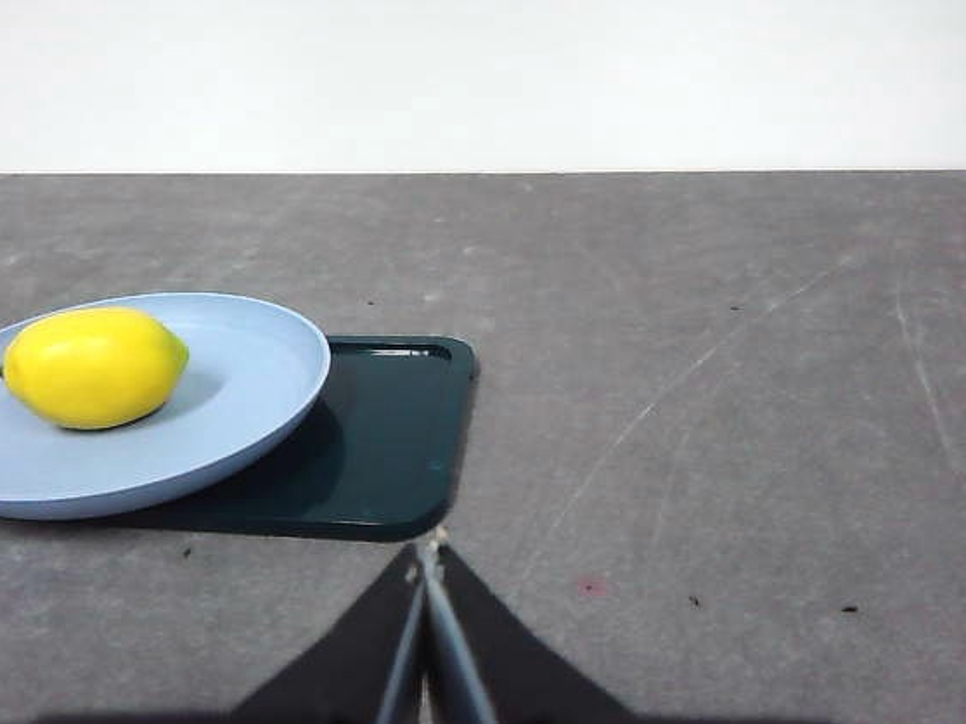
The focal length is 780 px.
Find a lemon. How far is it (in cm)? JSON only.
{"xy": [94, 368], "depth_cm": 34.6}
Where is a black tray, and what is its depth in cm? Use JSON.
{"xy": [367, 468], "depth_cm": 34.9}
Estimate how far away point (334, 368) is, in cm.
42.9
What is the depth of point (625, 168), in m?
0.735
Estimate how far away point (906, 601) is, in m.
0.279
